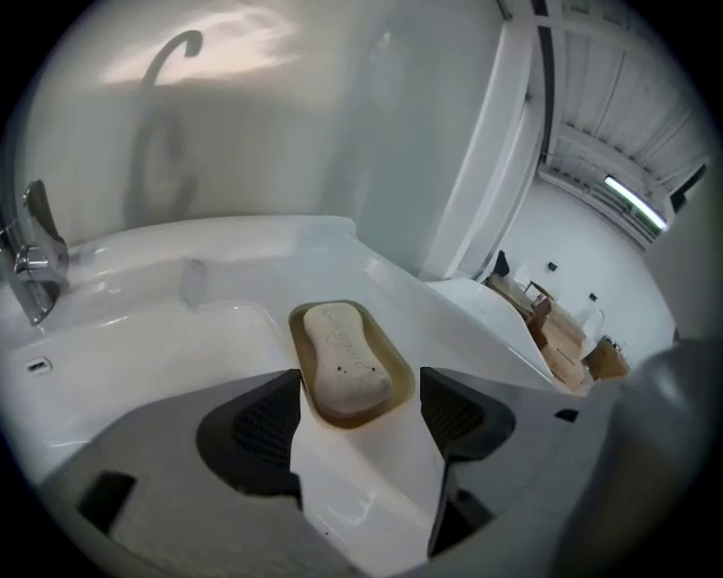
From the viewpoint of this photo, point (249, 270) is 0.20 m away.
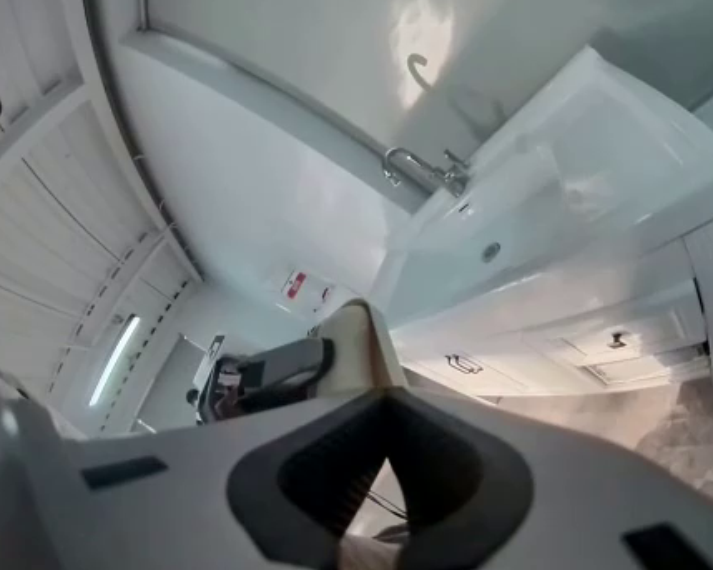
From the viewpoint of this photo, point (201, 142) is 1.12 m away.
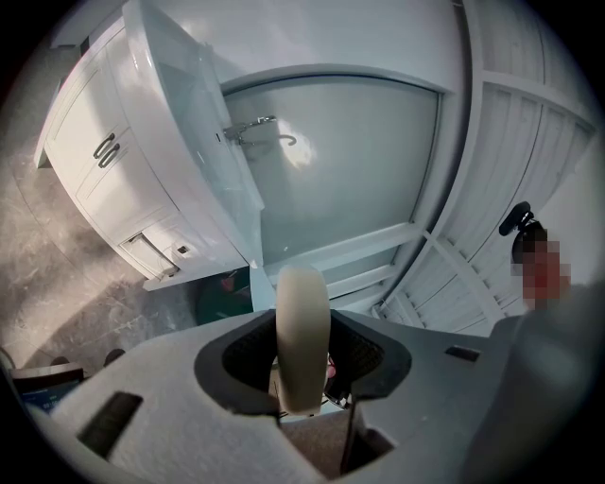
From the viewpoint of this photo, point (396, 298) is 2.73 m away.
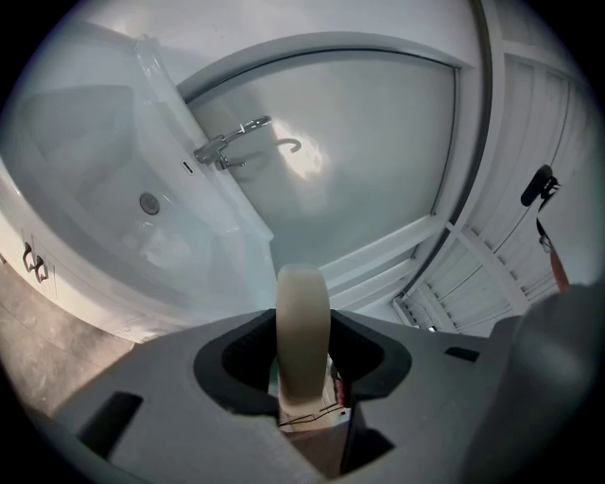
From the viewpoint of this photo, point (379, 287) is 2.13 m away.
